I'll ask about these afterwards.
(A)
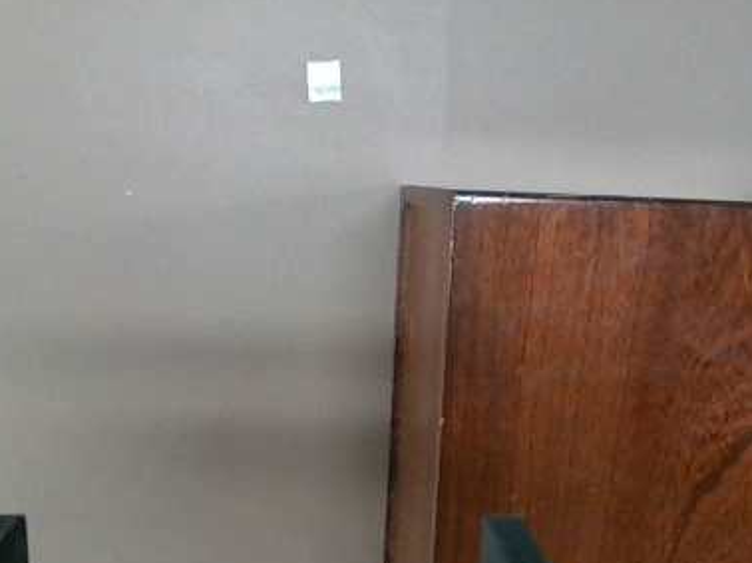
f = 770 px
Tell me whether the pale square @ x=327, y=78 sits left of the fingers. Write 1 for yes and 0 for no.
0
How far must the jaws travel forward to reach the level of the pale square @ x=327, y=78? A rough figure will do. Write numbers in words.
Forty-two centimetres.
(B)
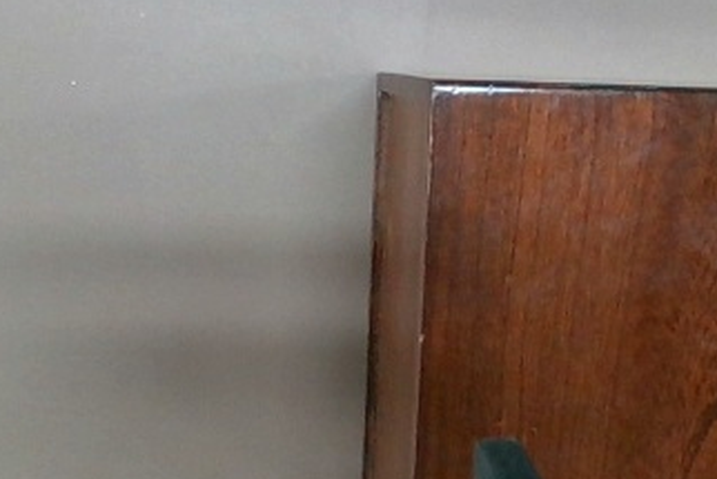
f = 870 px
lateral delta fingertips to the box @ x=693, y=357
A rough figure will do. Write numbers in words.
Right nineteen centimetres.
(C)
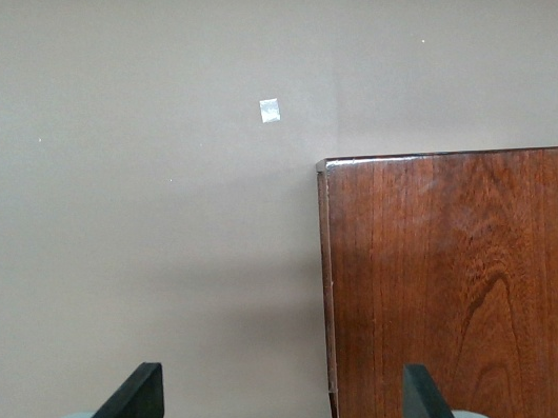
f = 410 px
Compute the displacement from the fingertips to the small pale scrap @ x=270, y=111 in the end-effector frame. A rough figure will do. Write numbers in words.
Left four centimetres, then up eighteen centimetres, then forward forty-one centimetres.
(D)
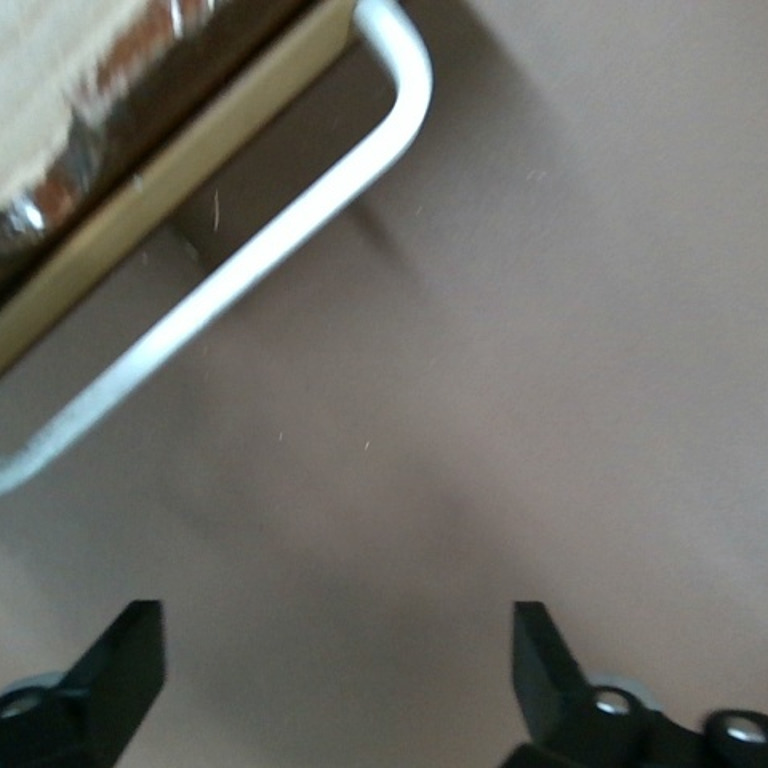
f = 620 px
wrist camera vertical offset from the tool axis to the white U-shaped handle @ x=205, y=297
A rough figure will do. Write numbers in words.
Up nine centimetres.
